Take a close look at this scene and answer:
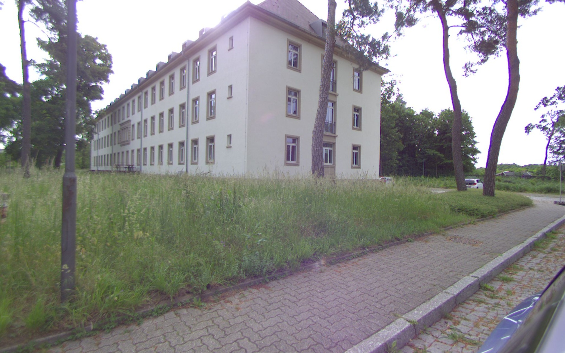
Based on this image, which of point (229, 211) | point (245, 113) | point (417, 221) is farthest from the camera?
point (245, 113)

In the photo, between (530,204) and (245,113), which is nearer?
(530,204)

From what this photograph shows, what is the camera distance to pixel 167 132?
3090 centimetres

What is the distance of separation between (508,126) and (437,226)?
10804 millimetres

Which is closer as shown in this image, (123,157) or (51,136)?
(51,136)

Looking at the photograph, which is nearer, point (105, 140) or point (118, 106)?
point (118, 106)

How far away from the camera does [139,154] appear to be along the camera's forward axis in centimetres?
3822

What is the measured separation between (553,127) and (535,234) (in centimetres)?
6789

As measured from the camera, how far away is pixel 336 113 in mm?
25562

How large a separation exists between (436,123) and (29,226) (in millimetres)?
72595

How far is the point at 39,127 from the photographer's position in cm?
3832

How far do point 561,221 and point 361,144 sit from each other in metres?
18.6

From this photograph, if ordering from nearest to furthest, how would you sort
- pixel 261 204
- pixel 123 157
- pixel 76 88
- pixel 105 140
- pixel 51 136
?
1. pixel 76 88
2. pixel 261 204
3. pixel 51 136
4. pixel 123 157
5. pixel 105 140

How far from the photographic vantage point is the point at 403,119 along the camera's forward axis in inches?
2771

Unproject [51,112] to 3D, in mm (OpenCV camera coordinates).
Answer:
(-30593, -7872, 39393)

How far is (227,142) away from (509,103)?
1674 cm

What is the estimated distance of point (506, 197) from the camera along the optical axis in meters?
14.3

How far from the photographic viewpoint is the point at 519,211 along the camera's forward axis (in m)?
12.2

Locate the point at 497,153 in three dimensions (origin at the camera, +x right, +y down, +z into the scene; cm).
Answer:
(1094, -93, 1459)

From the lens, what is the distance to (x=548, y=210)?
1337 centimetres

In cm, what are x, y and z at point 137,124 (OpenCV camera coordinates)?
(-1917, -632, 3977)

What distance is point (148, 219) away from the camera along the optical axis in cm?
506

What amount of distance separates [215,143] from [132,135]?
82.6ft
